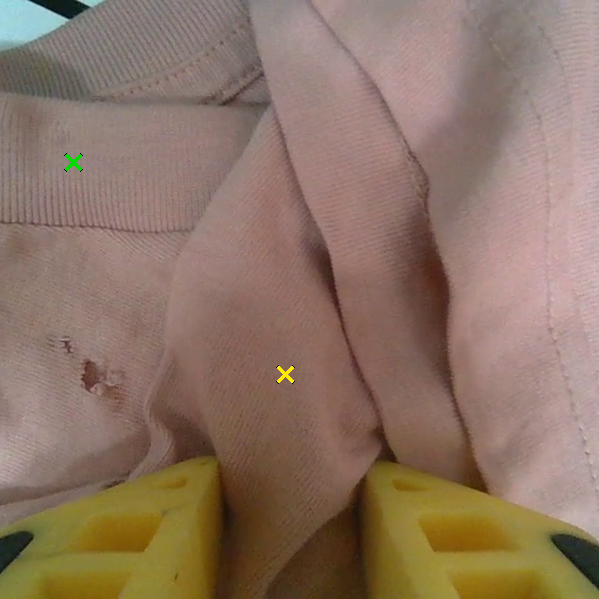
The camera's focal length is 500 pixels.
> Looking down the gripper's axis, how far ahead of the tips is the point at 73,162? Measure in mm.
~27 mm
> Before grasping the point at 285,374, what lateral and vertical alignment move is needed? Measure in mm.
Left by 1 mm, up by 22 mm
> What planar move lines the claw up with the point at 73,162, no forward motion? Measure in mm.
Left by 41 mm, up by 55 mm
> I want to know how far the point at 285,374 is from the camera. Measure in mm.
~87 mm
